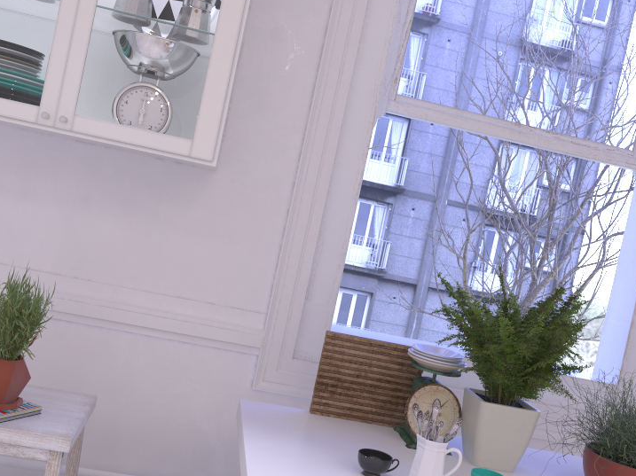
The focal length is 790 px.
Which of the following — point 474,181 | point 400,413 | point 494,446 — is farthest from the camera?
point 474,181

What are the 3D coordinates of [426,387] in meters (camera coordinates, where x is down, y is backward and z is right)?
(0.40, -2.10, 0.29)

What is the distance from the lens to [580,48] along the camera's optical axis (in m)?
2.71

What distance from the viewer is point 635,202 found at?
111 inches

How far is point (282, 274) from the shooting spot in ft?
8.12

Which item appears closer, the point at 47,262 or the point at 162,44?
the point at 162,44

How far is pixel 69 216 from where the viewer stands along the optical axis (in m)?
2.39

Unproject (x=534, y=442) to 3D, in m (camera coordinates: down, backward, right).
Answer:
(0.69, -2.62, 0.73)

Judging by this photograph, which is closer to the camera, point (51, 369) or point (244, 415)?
point (244, 415)

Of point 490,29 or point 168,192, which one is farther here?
point 490,29

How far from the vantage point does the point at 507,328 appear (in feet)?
6.25

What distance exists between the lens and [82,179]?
2390mm

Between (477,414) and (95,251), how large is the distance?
4.04 feet

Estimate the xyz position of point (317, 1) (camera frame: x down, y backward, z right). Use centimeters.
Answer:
(-74, -245, 0)

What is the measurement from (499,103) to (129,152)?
1246 mm

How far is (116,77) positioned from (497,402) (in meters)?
1.30

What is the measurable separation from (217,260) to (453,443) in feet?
2.95

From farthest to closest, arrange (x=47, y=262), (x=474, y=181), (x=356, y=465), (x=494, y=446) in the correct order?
(x=474, y=181) > (x=47, y=262) > (x=494, y=446) > (x=356, y=465)

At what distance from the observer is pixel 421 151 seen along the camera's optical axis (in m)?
5.92

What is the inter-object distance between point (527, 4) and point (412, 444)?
61.1 inches

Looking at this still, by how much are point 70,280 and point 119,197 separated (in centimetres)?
29

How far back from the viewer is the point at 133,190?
94.9 inches

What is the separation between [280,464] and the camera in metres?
1.72
